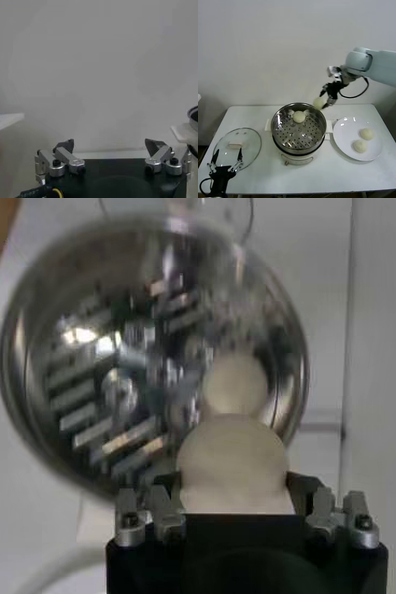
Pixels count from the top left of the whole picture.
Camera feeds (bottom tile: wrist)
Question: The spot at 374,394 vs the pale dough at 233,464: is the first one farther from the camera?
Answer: Yes.

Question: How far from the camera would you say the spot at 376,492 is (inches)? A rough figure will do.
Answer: 19 inches.

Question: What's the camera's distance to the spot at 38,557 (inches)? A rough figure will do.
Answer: 19 inches.

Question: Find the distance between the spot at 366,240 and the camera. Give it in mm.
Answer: 673 millimetres.

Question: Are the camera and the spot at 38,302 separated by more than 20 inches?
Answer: No.

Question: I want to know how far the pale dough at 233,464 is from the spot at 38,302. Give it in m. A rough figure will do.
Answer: 0.27 metres.

